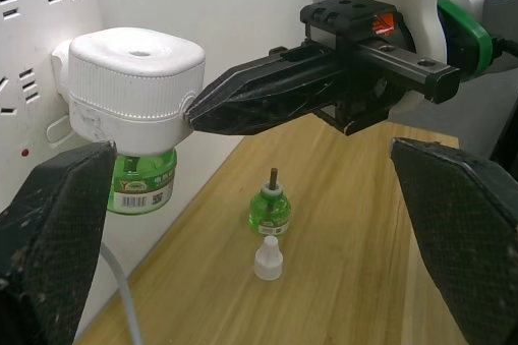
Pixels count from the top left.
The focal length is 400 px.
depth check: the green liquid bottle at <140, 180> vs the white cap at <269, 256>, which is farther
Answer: white cap
